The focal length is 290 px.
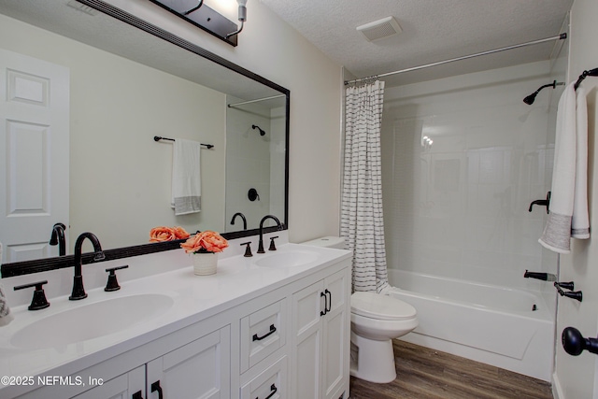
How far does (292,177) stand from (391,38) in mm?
1306

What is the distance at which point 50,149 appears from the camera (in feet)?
3.18

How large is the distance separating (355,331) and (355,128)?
172 centimetres

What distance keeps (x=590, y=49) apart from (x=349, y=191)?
1.71 meters

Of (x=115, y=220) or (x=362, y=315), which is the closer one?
(x=115, y=220)

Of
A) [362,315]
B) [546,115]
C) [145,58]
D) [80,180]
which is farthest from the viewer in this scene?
[546,115]

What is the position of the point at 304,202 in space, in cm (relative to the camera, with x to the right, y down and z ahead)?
(4, 2, 225)

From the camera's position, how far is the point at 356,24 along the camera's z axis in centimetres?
200

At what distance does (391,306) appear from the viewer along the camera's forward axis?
2.06 metres

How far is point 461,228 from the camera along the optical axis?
292 centimetres

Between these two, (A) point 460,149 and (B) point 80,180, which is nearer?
(B) point 80,180

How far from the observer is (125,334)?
717 millimetres

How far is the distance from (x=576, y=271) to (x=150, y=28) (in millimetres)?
2228

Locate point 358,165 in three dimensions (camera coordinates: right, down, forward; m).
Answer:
(0.54, -0.31, 2.62)

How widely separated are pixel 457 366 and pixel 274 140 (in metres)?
2.16

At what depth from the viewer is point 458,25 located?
201cm

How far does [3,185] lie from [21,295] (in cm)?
34

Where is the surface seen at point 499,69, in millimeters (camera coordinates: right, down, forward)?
(1904, -1234, 2713)

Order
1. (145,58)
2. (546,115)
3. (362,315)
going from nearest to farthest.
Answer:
(145,58), (362,315), (546,115)

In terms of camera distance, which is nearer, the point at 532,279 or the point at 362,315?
the point at 362,315

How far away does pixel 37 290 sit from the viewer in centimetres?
87

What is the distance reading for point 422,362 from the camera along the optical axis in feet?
7.25

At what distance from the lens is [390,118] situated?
3.30 m
